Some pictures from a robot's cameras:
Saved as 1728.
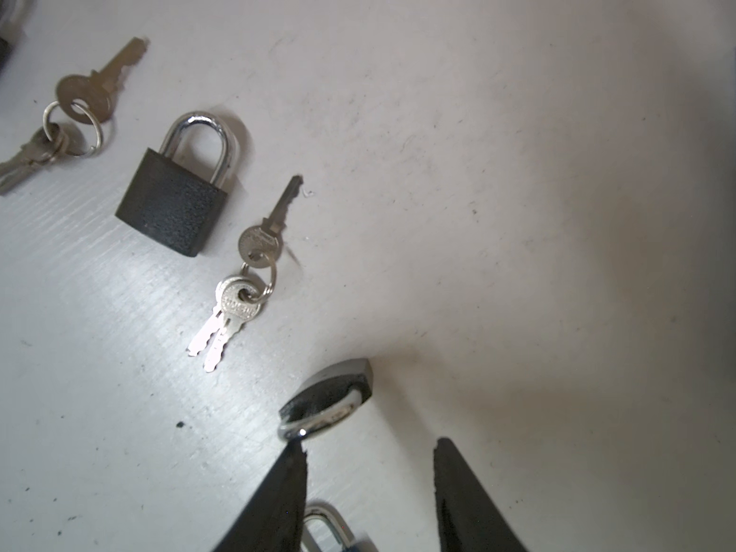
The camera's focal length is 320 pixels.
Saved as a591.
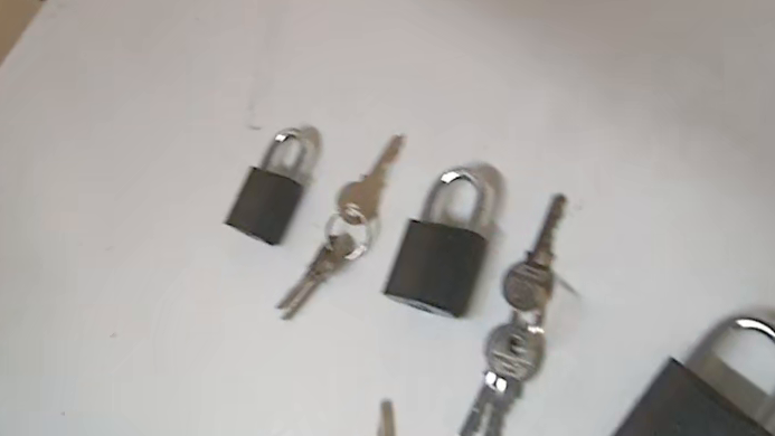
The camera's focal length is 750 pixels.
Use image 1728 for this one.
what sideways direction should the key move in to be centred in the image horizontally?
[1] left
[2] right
[2] right
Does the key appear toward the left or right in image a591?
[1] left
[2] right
[2] right
